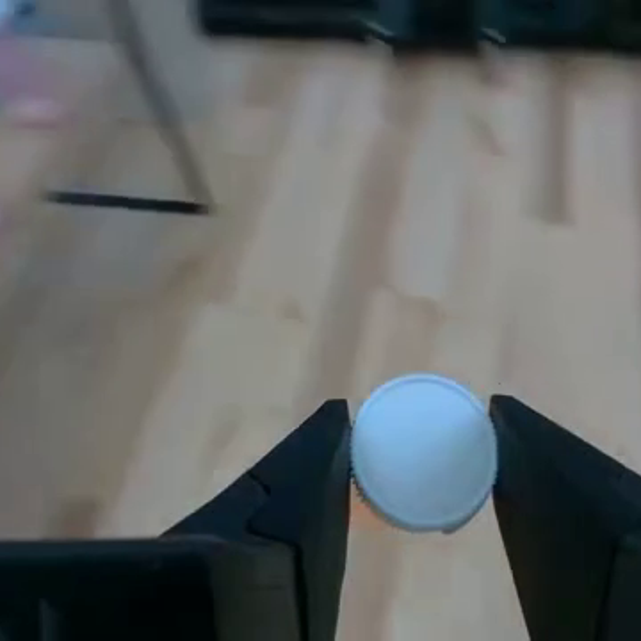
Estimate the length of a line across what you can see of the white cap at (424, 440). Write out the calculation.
True span: about 2.6 cm
Edges: (424, 374), (424, 531)
Span in the image = 531 - 374 = 157 px
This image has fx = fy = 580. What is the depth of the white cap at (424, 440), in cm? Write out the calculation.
Distance = focal length * true span / span in the image = 580 * 2.6 / 157 = 9.6 cm
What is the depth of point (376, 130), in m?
0.505
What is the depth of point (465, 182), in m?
0.464
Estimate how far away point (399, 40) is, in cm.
55.6
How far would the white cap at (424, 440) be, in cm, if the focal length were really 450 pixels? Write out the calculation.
Distance = focal length * true span / span in the image = 450 * 2.6 / 157 = 7.5 cm
